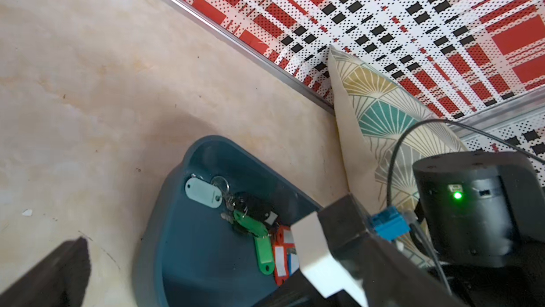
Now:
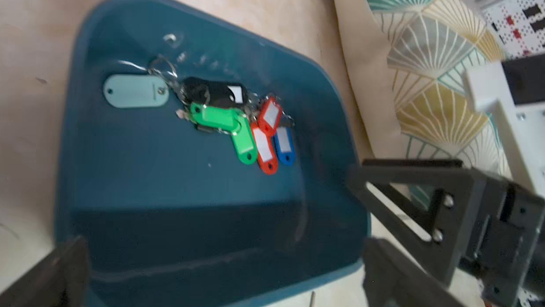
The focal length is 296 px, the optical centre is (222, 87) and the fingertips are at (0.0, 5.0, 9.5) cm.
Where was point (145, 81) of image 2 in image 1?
[209, 187]
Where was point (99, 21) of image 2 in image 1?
[195, 150]
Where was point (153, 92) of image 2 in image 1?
[213, 197]
